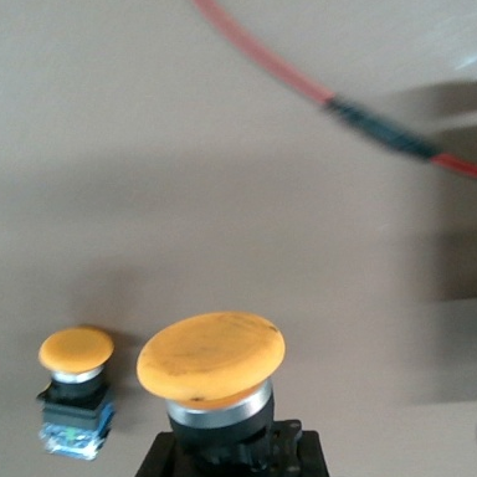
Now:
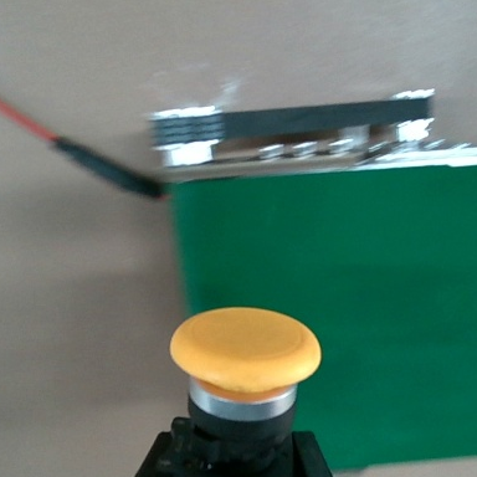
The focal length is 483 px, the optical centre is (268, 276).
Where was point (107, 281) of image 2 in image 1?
[358, 247]
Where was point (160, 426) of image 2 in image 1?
[390, 396]
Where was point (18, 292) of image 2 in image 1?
[266, 260]
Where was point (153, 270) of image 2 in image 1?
[407, 235]
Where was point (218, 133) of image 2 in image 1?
out of view
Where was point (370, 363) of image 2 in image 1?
out of view
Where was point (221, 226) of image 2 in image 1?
out of view
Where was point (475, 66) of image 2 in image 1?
out of view
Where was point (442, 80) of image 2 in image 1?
out of view
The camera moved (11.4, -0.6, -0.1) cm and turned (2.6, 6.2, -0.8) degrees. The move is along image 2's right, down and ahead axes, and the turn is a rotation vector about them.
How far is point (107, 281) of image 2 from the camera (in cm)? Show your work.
In image 1: (358, 247)
Lens distortion: small
Corrected for the turn = (358, 247) rotated by (-2.6, -6.2, 0.8) degrees = (305, 270)
Parallax in x = 305 - 107 = 198 px
Pixels from centre = 305 - 268 = 37 px
Depth = (focal length * move right - pixels from centre * move ahead) / parallax = (483 * 11.4 - 37 * (-0.1)) / 198 = (5506.2 - (-3.7)) / 198 = 5509.9 / 198 = 27.8 cm
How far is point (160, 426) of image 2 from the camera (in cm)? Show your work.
In image 1: (390, 396)
Lens distortion: small
Corrected for the turn = (390, 396) rotated by (-2.6, -6.2, 0.8) degrees = (335, 418)
Parallax in x = 335 - 160 = 175 px
Pixels from centre = 335 - 268 = 67 px
Depth = (focal length * move right - pixels from centre * move ahead) / parallax = (483 * 11.4 - 67 * (-0.1)) / 175 = (5506.2 - (-6.7)) / 175 = 5512.9 / 175 = 31.5 cm
